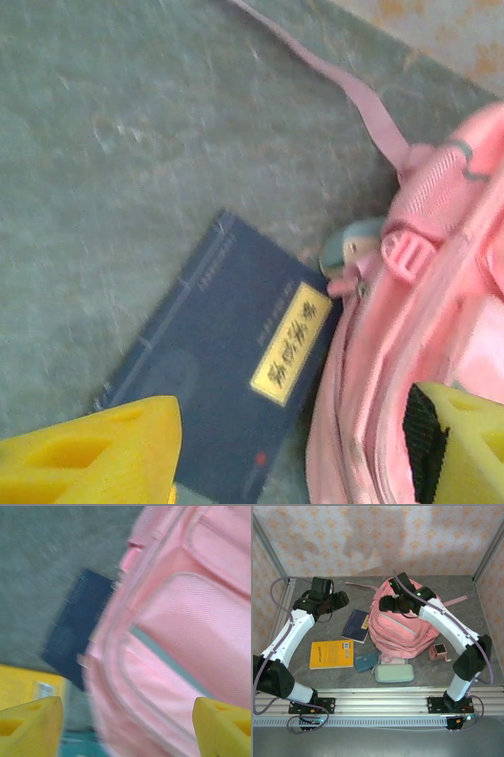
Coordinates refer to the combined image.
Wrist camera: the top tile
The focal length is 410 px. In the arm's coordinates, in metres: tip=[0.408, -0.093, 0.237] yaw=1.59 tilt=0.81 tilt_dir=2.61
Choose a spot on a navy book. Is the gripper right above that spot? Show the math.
Navy book: pixel (218, 368)
Spot straight below the gripper: (145, 365)
Gap right in the picture: about 0.051 m
Gap up in the picture: about -0.004 m
Picture right, in the arm's axes = (cos(yaw), sin(yaw)) = (cos(1.59), sin(1.59)) = (-0.019, 1.000)
Picture up, in the arm's axes = (-sin(yaw), cos(yaw)) = (-1.000, -0.019)
Move = gap right * picture right + gap up * picture up = 0.051 * (-0.019, 1.000) + (-0.004) * (-1.000, -0.019) = (0.003, 0.051) m
Target = tip + move = (0.408, -0.093) + (0.003, 0.051) = (0.411, -0.042) m
Distance to move = sqrt(0.003^2 + 0.051^2) = 0.051 m
Lined up (within 0.02 m)? 0.051 >= 0.02, so no
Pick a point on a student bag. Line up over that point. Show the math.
Student bag: pixel (482, 315)
Spot straight below the gripper: (145, 365)
Gap right in the picture: about 0.211 m
Gap up in the picture: about 0.030 m
Picture right, in the arm's axes = (cos(yaw), sin(yaw)) = (cos(1.59), sin(1.59)) = (-0.019, 1.000)
Picture up, in the arm's axes = (-sin(yaw), cos(yaw)) = (-1.000, -0.019)
Move = gap right * picture right + gap up * picture up = 0.211 * (-0.019, 1.000) + 0.030 * (-1.000, -0.019) = (-0.034, 0.210) m
Target = tip + move = (0.408, -0.093) + (-0.034, 0.210) = (0.374, 0.117) m
Distance to move = sqrt((-0.034)^2 + 0.210^2) = 0.213 m
Already lined up (within 0.02 m)? 0.213 >= 0.02, so no
